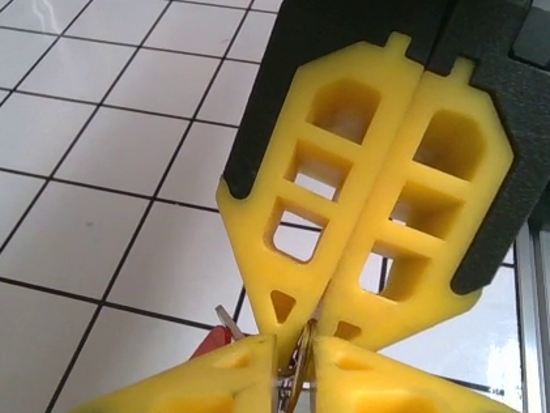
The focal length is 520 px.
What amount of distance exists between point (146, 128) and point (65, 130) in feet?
0.26

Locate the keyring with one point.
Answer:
(297, 386)

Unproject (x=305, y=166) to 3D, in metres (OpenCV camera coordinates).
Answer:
(0.006, -0.008, 0.102)

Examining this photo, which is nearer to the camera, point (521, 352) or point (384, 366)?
point (384, 366)

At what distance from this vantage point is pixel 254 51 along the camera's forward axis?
0.57m

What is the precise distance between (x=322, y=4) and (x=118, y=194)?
39.3 cm

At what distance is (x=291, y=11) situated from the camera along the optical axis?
8.6 centimetres

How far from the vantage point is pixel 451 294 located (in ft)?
0.30

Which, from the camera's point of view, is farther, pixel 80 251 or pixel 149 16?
pixel 149 16

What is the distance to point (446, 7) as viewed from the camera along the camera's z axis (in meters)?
0.08

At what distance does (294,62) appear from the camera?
88mm

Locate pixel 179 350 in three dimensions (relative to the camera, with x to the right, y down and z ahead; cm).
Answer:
(-6.6, 10.0, 36.7)

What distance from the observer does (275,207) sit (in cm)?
9.5

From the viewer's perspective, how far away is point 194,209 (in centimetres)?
44.0

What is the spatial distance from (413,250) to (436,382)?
0.080ft

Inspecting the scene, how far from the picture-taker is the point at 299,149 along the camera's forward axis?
0.310ft

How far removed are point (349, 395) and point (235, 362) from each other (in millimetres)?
20

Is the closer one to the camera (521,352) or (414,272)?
(414,272)
